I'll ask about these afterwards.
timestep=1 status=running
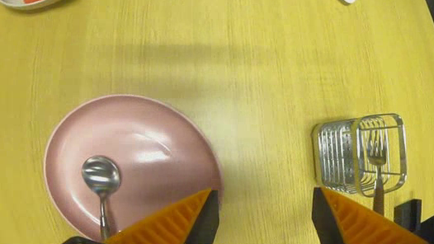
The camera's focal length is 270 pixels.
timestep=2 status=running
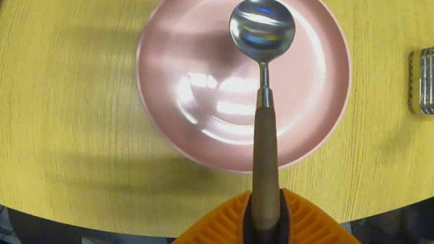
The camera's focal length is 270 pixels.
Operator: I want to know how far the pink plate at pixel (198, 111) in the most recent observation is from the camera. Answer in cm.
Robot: 24.5 cm.
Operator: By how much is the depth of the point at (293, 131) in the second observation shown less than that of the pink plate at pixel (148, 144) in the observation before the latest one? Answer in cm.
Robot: 4.5 cm.
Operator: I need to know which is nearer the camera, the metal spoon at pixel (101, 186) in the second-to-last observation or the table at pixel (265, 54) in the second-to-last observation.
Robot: The metal spoon.
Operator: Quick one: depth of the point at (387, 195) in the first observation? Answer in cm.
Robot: 36.5 cm.
